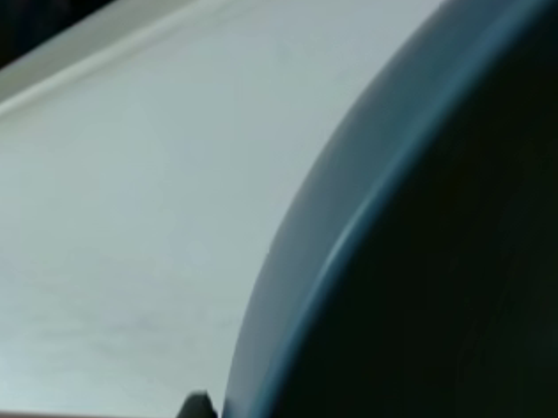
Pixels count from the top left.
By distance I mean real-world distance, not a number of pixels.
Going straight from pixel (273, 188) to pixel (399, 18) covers 12.6 cm.
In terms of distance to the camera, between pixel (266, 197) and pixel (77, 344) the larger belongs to pixel (77, 344).
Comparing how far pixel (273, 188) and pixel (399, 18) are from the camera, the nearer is pixel (399, 18).
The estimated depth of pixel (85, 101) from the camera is 35.8 cm.
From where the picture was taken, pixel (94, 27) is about 36.5 cm away.
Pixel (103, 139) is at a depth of 37.4 cm.
